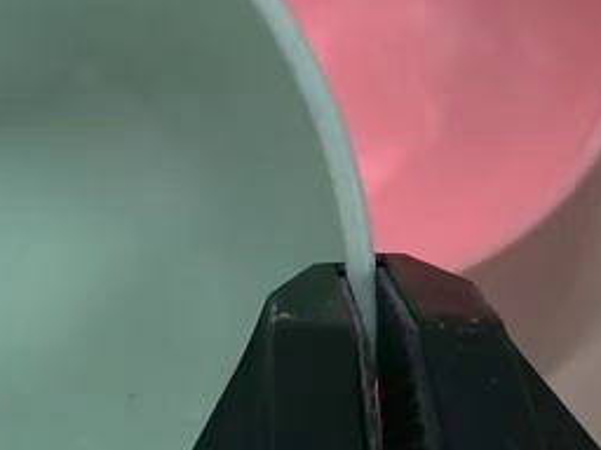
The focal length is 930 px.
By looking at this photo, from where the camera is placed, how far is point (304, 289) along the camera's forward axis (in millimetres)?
84

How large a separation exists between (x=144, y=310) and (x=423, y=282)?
2.31 inches

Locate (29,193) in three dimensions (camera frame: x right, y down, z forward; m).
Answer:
(-0.041, -0.005, 0.139)

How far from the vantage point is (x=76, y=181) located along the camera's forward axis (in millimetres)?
136

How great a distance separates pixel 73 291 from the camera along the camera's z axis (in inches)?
5.41

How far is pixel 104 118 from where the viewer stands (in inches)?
5.18

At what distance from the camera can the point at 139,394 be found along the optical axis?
0.442 ft

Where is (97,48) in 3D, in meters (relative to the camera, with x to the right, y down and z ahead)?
(-0.028, -0.024, 0.125)

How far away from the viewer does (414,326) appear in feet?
0.254

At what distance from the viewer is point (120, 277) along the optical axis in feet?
0.441

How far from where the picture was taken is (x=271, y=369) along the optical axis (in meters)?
0.073

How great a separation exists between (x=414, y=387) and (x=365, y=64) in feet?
0.619

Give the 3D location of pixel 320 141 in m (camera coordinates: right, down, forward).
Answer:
(0.002, -0.008, 0.090)

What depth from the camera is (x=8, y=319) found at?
0.461 ft
